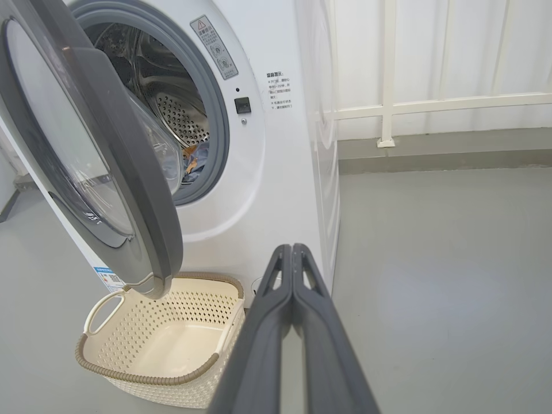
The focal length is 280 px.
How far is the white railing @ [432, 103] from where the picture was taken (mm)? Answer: about 1022 mm
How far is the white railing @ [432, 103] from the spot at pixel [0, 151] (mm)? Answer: about 2067 mm
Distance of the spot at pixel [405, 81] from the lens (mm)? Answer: about 1025 mm
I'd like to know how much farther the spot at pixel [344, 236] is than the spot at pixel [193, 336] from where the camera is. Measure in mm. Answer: about 198 mm
